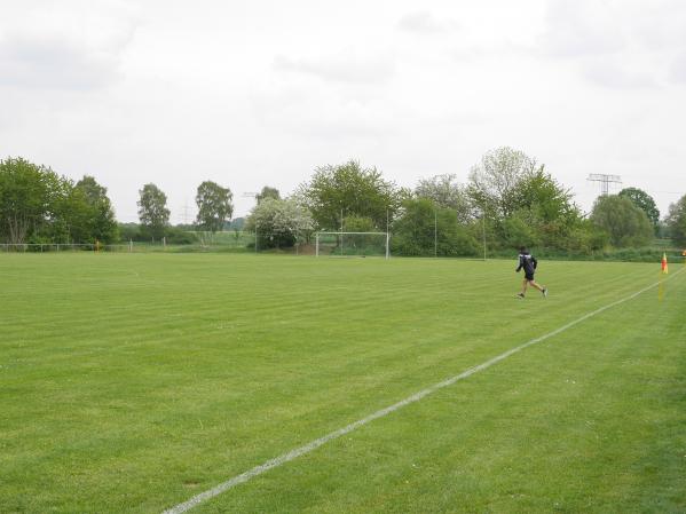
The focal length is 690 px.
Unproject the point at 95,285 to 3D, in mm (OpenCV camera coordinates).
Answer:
(-9216, 1068, 25853)

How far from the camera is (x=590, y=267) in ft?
170

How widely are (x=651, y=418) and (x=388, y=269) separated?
1378 inches

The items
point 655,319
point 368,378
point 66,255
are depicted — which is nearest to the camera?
point 368,378

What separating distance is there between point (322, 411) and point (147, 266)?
3668cm

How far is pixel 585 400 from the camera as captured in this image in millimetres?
8668

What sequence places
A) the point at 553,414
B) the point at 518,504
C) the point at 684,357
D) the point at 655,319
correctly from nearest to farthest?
1. the point at 518,504
2. the point at 553,414
3. the point at 684,357
4. the point at 655,319

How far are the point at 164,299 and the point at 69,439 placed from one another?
47.9 feet

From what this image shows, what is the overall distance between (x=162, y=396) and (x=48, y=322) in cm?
797

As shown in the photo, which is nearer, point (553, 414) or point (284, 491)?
point (284, 491)

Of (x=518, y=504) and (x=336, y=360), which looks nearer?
(x=518, y=504)

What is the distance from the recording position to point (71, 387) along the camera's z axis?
8.87m

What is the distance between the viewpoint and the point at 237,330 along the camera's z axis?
14421 millimetres

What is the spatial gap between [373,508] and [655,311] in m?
16.6

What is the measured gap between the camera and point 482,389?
9.14m

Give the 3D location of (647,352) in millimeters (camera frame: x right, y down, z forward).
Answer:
(5480, 1710, 12490)

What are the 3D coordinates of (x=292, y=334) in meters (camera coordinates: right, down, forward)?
(-1.01, 1.56, 13.86)

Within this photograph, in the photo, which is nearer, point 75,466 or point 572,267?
point 75,466

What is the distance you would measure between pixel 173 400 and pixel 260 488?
314cm

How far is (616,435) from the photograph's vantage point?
23.4ft

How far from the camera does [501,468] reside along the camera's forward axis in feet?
19.8

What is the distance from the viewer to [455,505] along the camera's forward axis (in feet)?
17.1

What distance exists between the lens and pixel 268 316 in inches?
666
